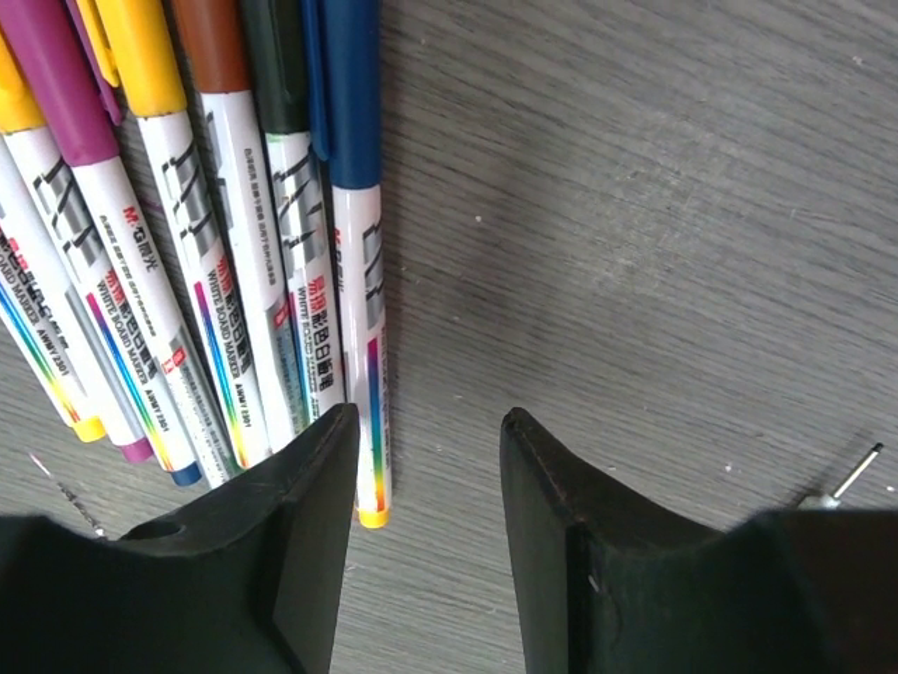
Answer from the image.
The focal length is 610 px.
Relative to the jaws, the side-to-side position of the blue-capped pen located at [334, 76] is 1.6 centimeters left.
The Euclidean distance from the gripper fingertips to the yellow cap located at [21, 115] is 10.7 centimeters.
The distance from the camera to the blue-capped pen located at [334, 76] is 11.0 centimeters.
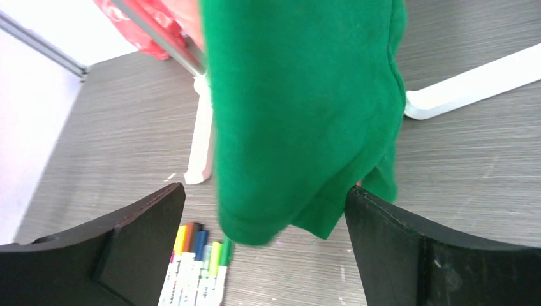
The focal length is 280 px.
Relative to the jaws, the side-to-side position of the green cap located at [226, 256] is 5.1 centimeters left.
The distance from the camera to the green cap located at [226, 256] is 36.0 centimeters.
